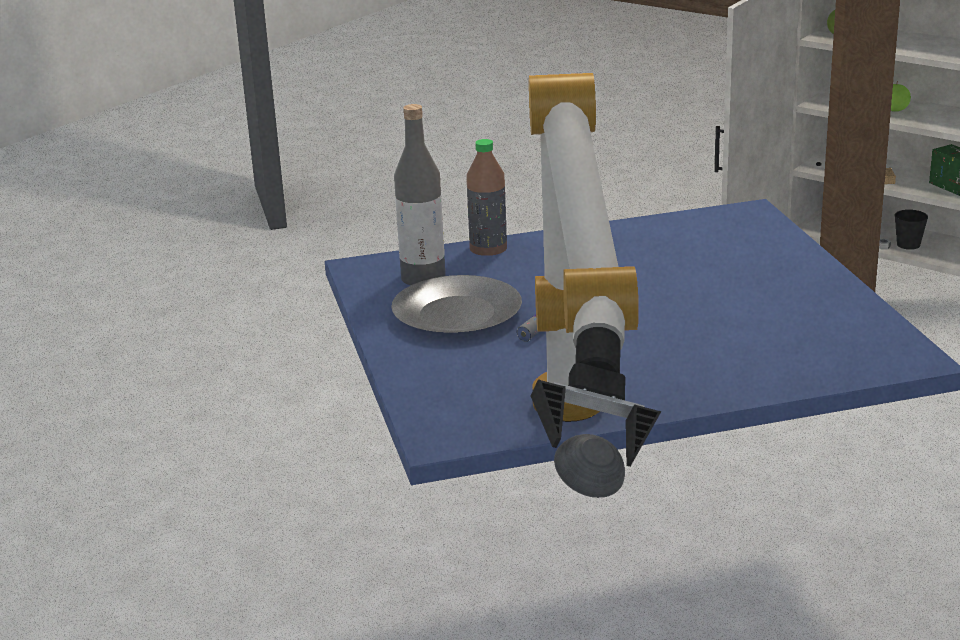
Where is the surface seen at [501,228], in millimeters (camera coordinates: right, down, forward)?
(37, -159, 2626)

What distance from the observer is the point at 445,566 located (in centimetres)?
287.4

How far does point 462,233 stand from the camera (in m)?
4.293

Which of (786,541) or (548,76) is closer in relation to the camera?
(548,76)

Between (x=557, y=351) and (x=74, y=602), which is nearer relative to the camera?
(x=557, y=351)

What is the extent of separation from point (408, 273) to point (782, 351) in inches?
25.21

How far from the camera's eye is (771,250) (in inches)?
102.73

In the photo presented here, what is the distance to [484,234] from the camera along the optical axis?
103.14 inches

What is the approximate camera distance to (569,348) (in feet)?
6.850

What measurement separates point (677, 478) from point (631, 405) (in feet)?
4.755

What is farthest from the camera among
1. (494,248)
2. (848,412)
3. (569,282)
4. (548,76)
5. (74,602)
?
(848,412)

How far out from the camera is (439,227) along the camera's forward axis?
250.9 centimetres

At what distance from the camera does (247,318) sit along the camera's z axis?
3.861 metres

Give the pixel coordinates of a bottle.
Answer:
[486, 202]

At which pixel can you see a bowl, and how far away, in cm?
[590,465], 162.3 cm

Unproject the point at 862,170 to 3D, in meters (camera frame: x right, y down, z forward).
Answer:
(0.906, -0.354, 3.592)

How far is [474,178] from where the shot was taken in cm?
258.2

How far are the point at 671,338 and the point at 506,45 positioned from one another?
377.1 centimetres

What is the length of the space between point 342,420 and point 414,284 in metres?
0.950
